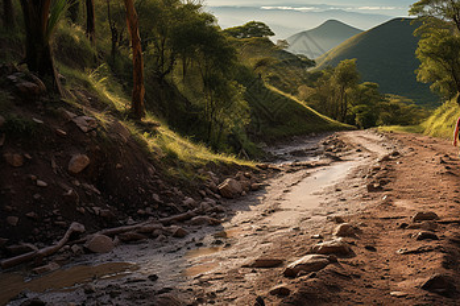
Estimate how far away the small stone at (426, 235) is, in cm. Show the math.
Opposite edges: (415, 235), (437, 235)
True span ≈ 35.6 cm
Span in the image = 437 − 415 = 22 px
Focal length ≈ 380 px
Distance = focal length × true span / span in the image = 380 × 35.6 / 22 = 614.9 cm
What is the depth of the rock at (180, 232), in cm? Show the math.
Opposite edges: (171, 232), (188, 233)
True span ≈ 35.5 cm
Span in the image = √((188 − 171)² + (233 − 232)²) = 17 px
Distance = focal length × true span / span in the image = 380 × 35.5 / 17 = 793.5 cm
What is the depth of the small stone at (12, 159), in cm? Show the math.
Opposite edges: (4, 159), (24, 159)
True span ≈ 36.7 cm
Span in the image = 24 − 4 = 20 px
Distance = focal length × true span / span in the image = 380 × 36.7 / 20 = 697.3 cm
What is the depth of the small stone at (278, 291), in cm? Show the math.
Opposite edges: (269, 293), (290, 288)
True span ≈ 25.7 cm
Span in the image = √((290 − 269)² + (293 − 288)²) = 22 px
Distance = focal length × true span / span in the image = 380 × 25.7 / 22 = 443.9 cm
